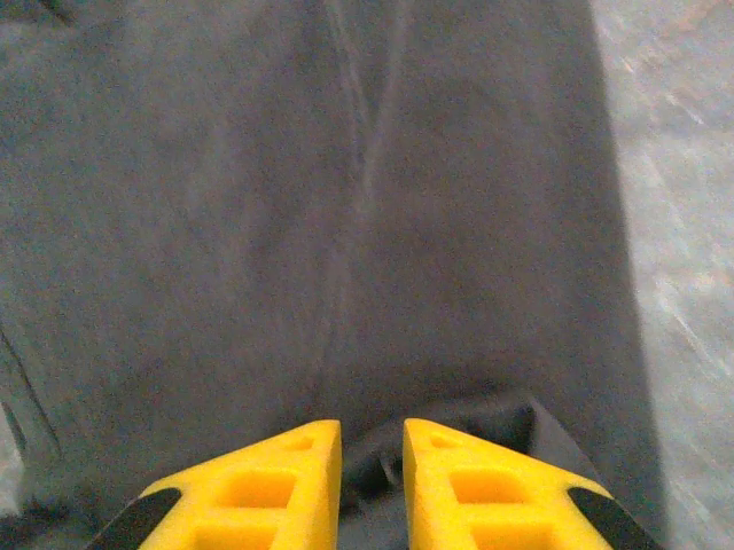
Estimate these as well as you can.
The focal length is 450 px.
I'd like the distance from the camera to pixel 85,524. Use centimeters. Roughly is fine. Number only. 19
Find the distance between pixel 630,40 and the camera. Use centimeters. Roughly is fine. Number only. 13
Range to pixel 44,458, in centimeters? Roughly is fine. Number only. 19
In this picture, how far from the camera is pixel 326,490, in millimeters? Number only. 67
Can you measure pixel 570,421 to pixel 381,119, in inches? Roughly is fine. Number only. 4
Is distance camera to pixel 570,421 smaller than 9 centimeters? no
